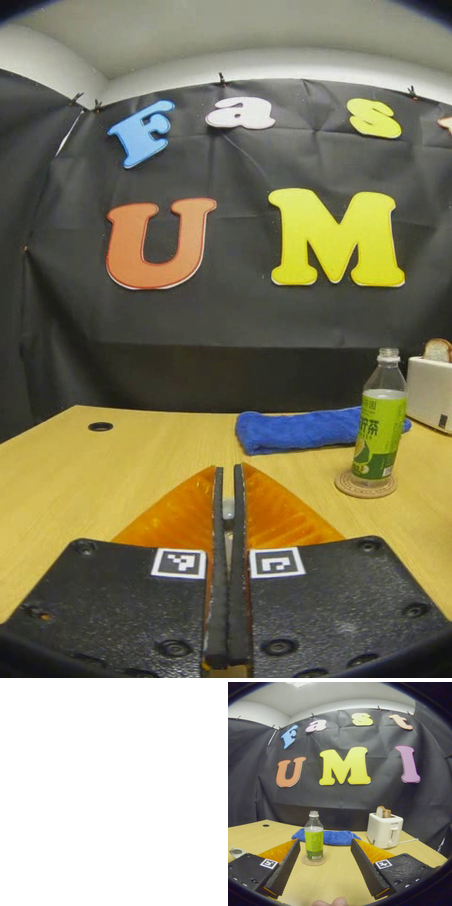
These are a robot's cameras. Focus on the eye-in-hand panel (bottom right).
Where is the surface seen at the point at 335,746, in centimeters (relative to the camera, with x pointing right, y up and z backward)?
(-2.2, 43.4, -72.4)

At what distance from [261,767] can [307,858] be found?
49.71 inches

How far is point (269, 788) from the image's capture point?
0.828 m

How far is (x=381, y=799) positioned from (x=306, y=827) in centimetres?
48.8

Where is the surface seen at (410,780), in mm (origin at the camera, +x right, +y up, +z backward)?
(457, 97, -513)

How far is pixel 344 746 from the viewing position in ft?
2.310

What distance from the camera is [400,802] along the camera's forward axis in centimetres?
55.7

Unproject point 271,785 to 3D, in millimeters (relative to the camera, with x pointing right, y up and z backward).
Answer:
(-672, 104, -827)

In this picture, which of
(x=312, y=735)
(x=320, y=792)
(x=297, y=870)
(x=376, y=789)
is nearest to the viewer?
(x=297, y=870)

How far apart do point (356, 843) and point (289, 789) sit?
792 millimetres

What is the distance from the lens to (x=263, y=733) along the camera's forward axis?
0.885 meters

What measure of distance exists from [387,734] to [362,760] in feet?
1.285

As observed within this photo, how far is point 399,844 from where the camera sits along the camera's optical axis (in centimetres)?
38.0

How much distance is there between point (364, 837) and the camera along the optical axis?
1.751ft

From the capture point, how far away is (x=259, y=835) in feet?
1.305

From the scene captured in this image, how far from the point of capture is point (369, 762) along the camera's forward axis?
2.088 ft

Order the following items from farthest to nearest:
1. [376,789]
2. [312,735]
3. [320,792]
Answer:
1. [312,735]
2. [320,792]
3. [376,789]

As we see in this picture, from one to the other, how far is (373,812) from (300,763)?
0.721 m

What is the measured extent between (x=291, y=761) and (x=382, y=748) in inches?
31.63

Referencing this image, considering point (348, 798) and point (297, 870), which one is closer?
point (297, 870)

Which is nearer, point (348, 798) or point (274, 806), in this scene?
point (348, 798)

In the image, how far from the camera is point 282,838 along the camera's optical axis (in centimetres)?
43.7

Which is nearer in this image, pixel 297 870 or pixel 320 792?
pixel 297 870
